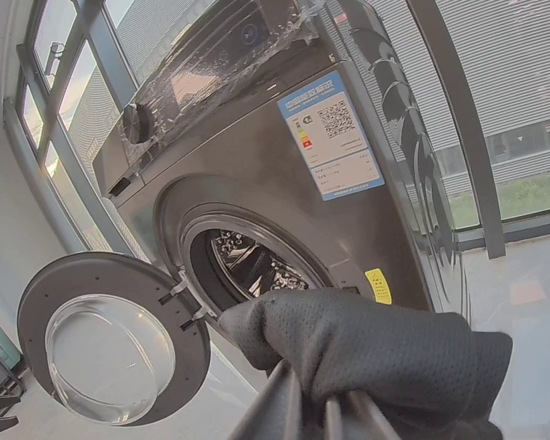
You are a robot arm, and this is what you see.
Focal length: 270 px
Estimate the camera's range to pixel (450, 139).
around 79.2 centimetres

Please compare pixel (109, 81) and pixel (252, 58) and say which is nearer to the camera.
pixel (252, 58)

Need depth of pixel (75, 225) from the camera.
around 336.9 centimetres

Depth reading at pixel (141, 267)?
around 55.5 centimetres

